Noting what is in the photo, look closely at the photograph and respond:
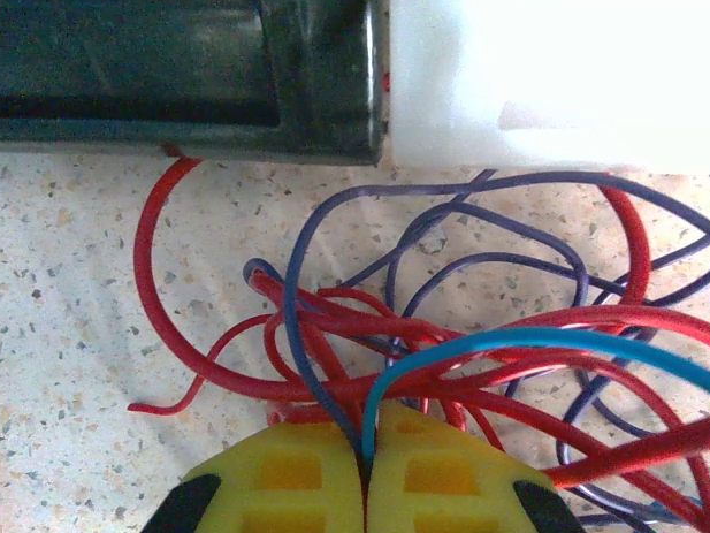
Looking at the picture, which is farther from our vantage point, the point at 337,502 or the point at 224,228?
the point at 224,228

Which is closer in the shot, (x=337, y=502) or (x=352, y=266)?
(x=337, y=502)

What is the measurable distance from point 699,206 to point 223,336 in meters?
0.11

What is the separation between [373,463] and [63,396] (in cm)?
8.7

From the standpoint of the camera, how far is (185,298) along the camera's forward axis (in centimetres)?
10.7

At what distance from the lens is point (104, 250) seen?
0.11m

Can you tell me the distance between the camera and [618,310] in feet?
0.22

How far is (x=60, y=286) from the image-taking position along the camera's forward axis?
4.36 inches

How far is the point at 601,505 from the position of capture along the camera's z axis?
9.2cm

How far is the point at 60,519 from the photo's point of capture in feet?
0.36

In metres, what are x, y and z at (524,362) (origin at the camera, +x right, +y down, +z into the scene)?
(0.029, 0.016, 0.076)

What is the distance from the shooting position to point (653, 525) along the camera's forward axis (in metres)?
0.09

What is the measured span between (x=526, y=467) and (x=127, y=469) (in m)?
0.09

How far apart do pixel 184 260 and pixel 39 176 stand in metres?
0.04

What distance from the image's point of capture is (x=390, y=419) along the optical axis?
0.265ft

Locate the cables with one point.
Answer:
(451,335)

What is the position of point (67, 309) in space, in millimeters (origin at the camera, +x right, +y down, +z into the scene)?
(-71, 11, 110)
